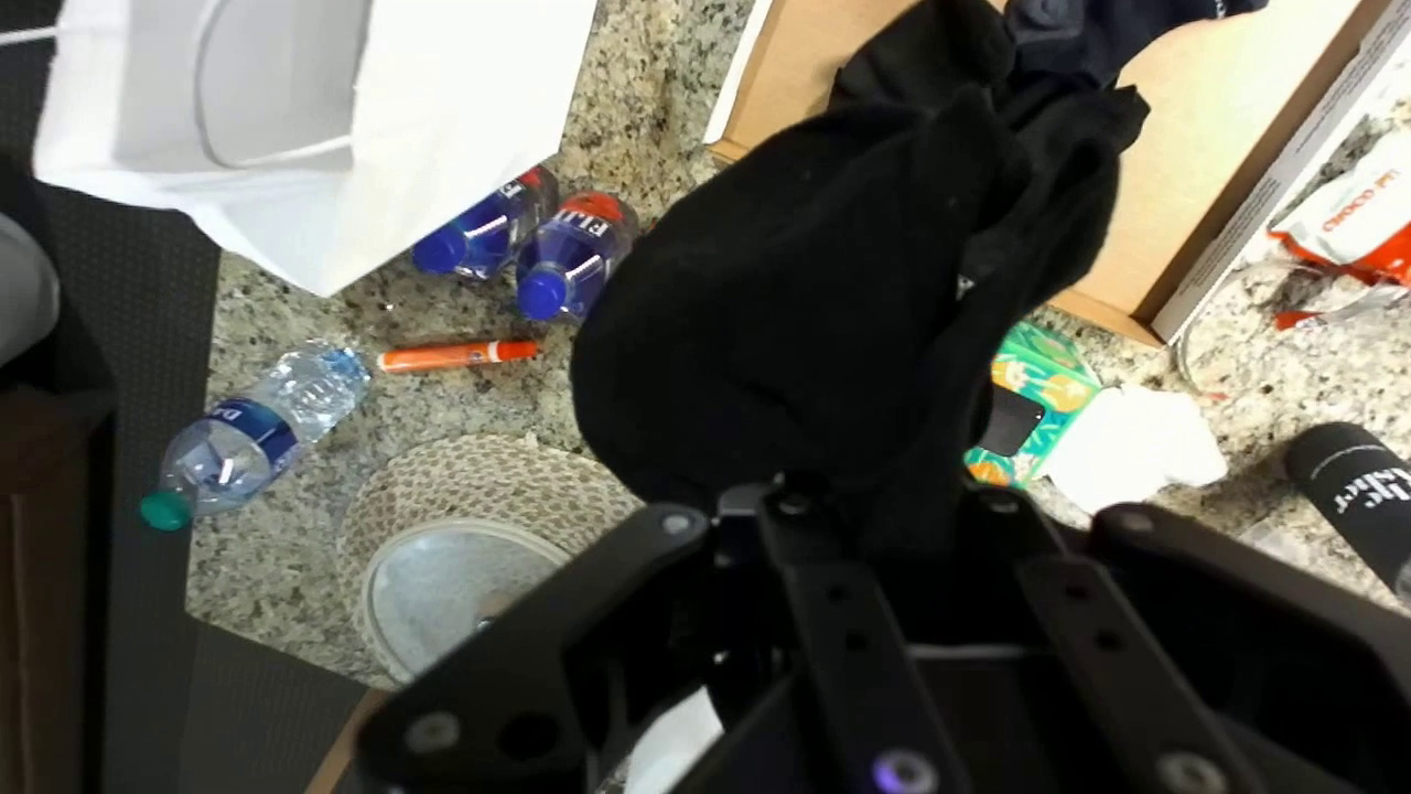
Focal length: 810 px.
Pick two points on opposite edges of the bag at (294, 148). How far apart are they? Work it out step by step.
Real size ≈ 34.3 cm
Edge pixels: (33, 148), (557, 148)
Size in pixels = 557 - 33 = 524 px
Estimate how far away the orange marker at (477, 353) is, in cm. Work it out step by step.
Real size ≈ 13.0 cm
Edge pixels: (377, 362), (539, 349)
Size in pixels = sqrt((539 - 377)^2 + (362 - 349)^2) = 163 px
Distance = focal length * real size / size in pixels = 810 * 13.0 / 163 = 64.6 cm
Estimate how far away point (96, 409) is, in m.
1.88
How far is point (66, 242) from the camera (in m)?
1.72
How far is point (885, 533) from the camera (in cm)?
12.7
